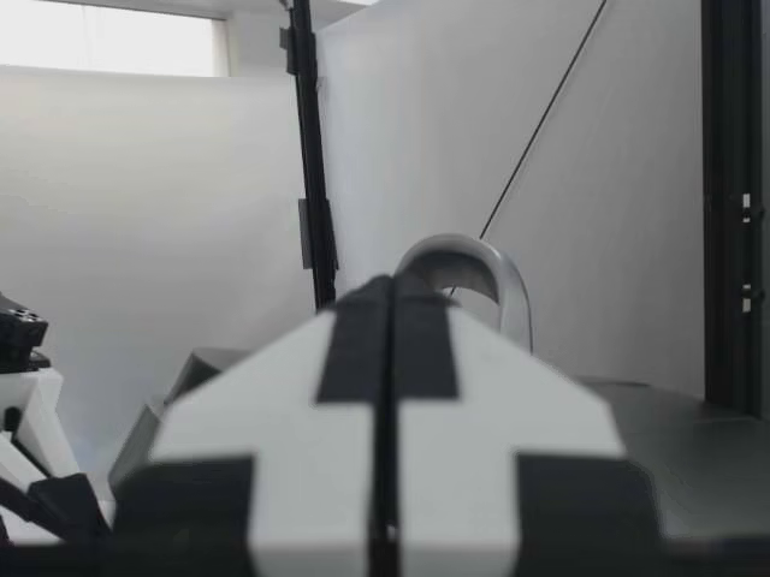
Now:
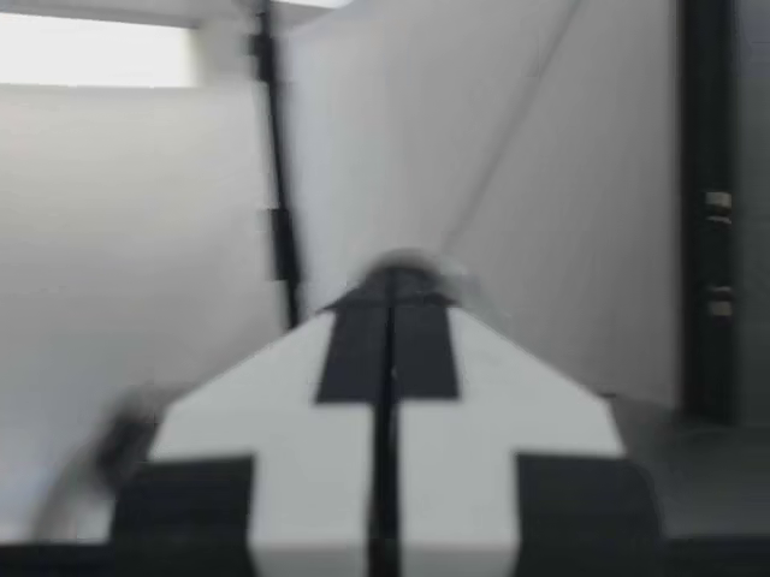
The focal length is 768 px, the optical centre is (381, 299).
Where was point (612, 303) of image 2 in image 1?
[641, 297]
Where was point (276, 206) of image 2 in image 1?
[306, 196]
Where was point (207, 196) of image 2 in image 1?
[241, 187]
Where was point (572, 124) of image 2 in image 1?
[604, 123]
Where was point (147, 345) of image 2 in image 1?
[182, 331]
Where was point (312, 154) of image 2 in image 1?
[345, 147]
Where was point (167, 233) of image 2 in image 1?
[203, 223]
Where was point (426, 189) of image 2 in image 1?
[459, 183]
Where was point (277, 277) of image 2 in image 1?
[309, 265]
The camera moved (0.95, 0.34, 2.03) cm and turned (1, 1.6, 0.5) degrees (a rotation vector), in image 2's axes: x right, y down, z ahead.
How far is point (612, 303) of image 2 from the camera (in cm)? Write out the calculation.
Same point in image 1: (641, 297)
Lens distortion: small
Corrected for the turn = (641, 297) rotated by (-1, -1.6, -0.5) degrees = (617, 308)
Disparity in x = 617 - 612 = 5 px, too small to triangulate
Depth by eye: about 46.0 cm
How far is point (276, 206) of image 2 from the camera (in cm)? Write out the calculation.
Same point in image 1: (306, 196)
Lens distortion: small
Corrected for the turn = (306, 196) rotated by (-1, -1.6, -0.5) degrees = (284, 210)
Disparity in x = 284 - 276 = 8 px, too small to triangulate
Depth by eye: about 87.1 cm
